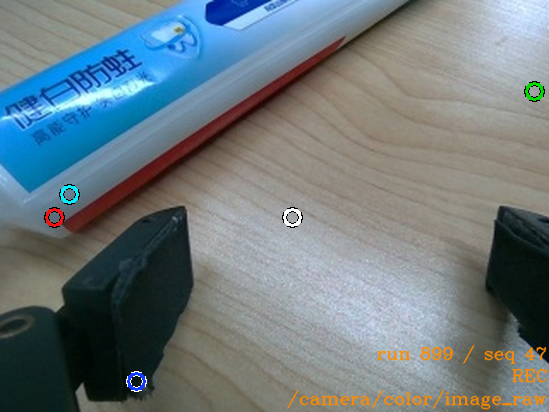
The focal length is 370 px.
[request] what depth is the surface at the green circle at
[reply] 128 mm
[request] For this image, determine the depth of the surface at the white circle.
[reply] 114 mm
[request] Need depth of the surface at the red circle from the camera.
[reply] 94 mm
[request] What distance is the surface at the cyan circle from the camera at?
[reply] 94 mm
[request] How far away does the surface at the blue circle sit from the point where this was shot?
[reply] 66 mm
